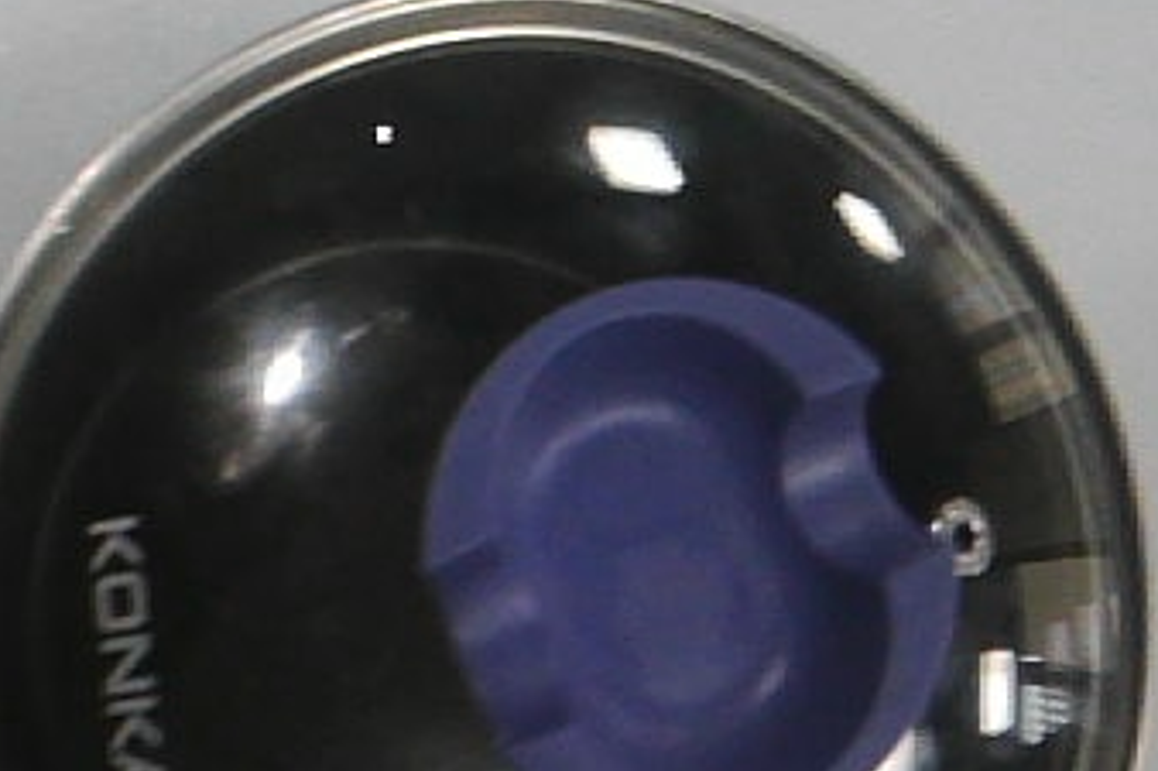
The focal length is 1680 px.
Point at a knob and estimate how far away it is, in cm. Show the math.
Location: (693, 611)
Edge pixels: (460, 657), (885, 485)
Size in the image = √((885 − 460)² + (657 − 485)²) = 458 px
Real size ≈ 5.1 cm
Depth = focal length × real size ÷ size in the image = 1680 × 5.1 ÷ 458 = 18.7 cm
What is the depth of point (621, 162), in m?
0.234
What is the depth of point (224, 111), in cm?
22.2
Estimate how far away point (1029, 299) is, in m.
0.242
